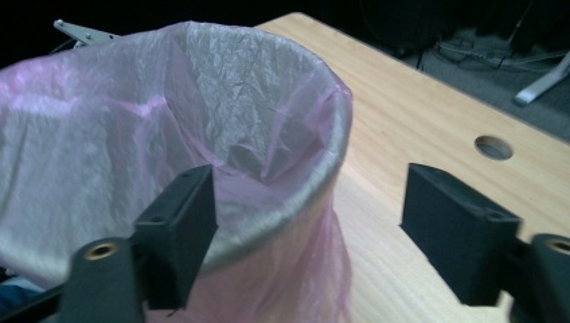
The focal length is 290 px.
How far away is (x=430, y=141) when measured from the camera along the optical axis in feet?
1.404

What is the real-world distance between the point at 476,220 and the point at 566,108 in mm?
1960

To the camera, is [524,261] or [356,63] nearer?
[524,261]

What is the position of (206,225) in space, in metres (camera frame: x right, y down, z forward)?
(-0.023, 0.019, 0.087)

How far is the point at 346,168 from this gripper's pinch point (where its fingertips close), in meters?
0.297

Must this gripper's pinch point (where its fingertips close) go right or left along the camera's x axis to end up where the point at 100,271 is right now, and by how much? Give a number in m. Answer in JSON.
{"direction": "left", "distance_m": 0.043}

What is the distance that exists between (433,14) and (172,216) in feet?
6.258

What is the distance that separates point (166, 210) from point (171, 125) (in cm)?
19.9

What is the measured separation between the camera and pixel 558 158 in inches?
15.81

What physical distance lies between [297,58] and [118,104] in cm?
15.1

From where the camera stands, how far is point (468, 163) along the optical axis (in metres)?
0.399

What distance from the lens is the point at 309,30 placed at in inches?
26.54

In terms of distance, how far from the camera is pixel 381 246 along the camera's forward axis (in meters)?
0.324

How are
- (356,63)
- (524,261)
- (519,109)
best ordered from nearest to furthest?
(524,261)
(356,63)
(519,109)

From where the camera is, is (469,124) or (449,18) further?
(449,18)

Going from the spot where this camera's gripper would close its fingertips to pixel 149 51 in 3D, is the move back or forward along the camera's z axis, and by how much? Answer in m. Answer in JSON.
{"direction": "forward", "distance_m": 0.130}

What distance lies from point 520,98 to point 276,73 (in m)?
1.737

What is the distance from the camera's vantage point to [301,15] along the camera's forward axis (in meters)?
0.726

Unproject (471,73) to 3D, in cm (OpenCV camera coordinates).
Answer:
(107.7, -50.7, 167.4)

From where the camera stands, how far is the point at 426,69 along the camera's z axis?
5.634 ft

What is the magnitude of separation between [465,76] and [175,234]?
1978 mm

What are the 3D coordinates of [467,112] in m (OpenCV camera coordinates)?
(0.296, -0.079, 0.470)

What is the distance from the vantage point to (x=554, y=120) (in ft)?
4.598

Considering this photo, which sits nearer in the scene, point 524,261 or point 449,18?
point 524,261

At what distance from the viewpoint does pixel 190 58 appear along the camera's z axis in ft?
0.810

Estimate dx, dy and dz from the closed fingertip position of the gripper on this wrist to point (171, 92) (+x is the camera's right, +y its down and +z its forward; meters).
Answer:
(-0.106, -0.066, 0.137)

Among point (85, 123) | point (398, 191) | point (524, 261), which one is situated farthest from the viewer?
point (398, 191)
